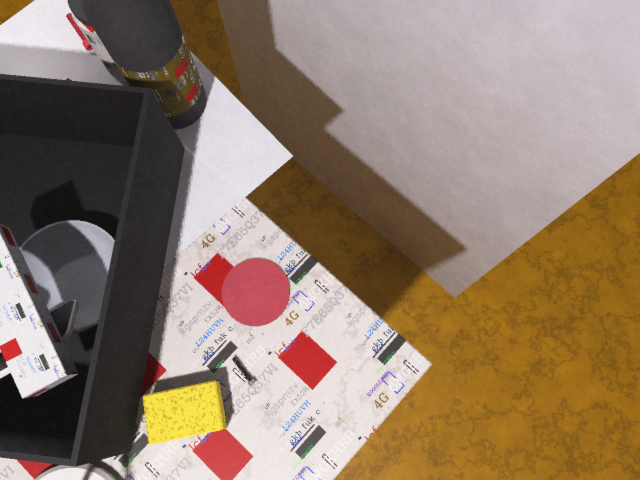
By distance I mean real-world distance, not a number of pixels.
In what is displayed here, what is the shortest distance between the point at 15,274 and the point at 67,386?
18.5 cm

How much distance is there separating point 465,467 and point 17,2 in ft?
6.289

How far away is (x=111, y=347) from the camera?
64.8 cm

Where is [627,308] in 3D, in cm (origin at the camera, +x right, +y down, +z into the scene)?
(84.0, 18.7, 168.2)

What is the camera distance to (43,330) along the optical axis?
25.45 inches

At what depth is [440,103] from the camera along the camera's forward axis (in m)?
0.933

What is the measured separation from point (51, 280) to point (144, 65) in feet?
1.015

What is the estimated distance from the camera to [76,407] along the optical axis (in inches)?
30.00

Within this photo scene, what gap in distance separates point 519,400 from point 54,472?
1.237 m

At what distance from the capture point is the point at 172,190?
812mm

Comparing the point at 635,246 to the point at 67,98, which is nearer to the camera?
the point at 67,98

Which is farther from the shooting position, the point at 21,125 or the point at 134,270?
the point at 21,125

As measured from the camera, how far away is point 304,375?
77.3 cm

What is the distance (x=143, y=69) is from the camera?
701 mm

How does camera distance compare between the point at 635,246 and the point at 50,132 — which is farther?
the point at 635,246

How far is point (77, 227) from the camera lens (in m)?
0.789

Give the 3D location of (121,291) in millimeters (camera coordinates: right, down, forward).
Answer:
(-213, 55, 660)
